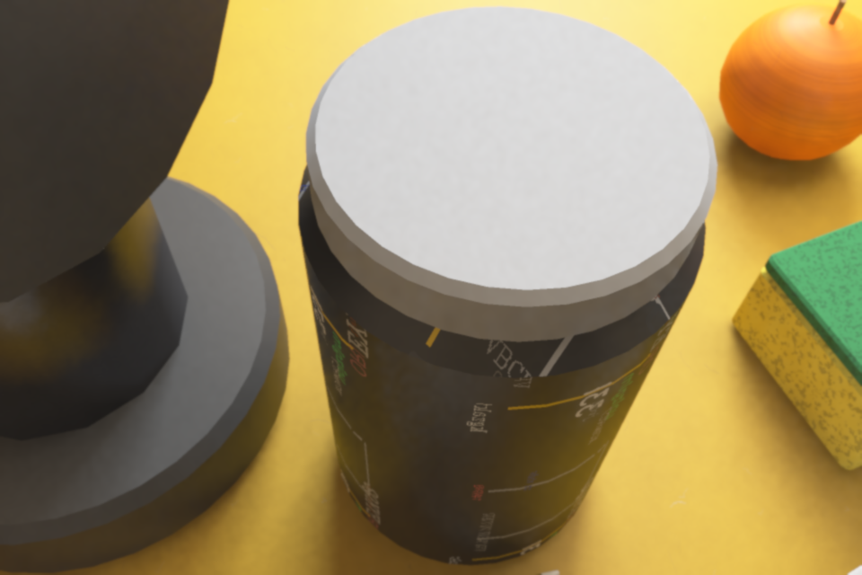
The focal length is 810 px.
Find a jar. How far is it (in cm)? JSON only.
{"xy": [495, 266], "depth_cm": 13.4}
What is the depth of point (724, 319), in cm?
30.0
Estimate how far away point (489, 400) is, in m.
0.153
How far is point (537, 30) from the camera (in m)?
0.169
